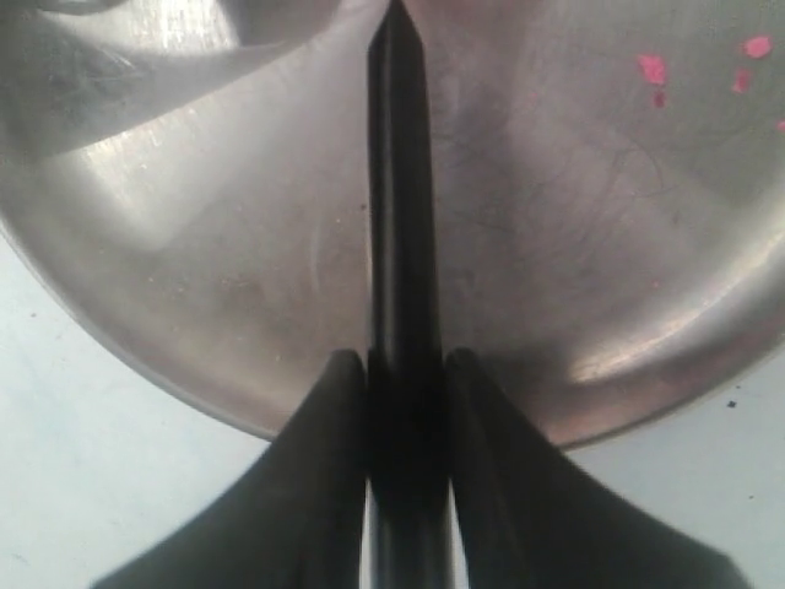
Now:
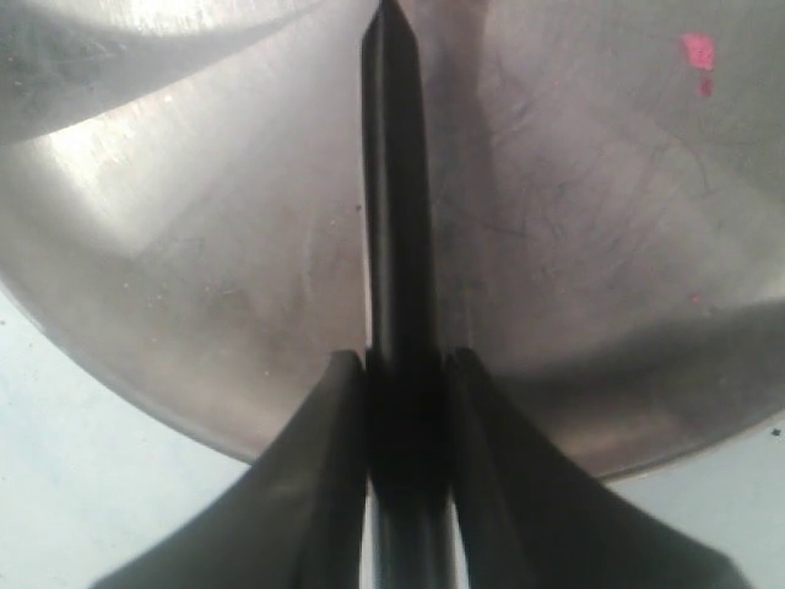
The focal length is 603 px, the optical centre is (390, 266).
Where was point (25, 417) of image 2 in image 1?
[50, 404]
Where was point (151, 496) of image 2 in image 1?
[168, 477]
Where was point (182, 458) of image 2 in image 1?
[198, 440]
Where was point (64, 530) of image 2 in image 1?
[83, 513]
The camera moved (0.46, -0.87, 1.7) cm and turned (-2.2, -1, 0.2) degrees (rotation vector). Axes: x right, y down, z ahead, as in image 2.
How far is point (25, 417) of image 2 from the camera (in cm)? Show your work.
Match in image 1: (50, 404)
Lens distortion: small
Corrected for the turn = (50, 404) rotated by (2.2, 1, -0.2) degrees = (67, 380)
Parallax in x = 67 − 25 = 42 px
Pixels from centre = 67 − 390 = -323 px
Depth = (focal length × move right − pixels from centre × move ahead) / parallax = (603 × 0.46 − (-323) × 1.7) / 42 = (277.38 − (-549.1)) / 42 = 826.48 / 42 = 19.7 cm
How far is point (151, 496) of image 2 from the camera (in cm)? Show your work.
Match in image 1: (168, 477)
Lens distortion: small
Corrected for the turn = (168, 477) rotated by (2.2, 1, -0.2) degrees = (183, 451)
Parallax in y = 451 − 496 = -45 px
Pixels from centre = 451 − 266 = 185 px
Depth = (focal length × move down − pixels from centre × move ahead) / parallax = (603 × (-0.87) − 185 × 1.7) / (-45) = (-524.61 − 314.5) / (-45) = -839.11 / (-45) = 18.6 cm
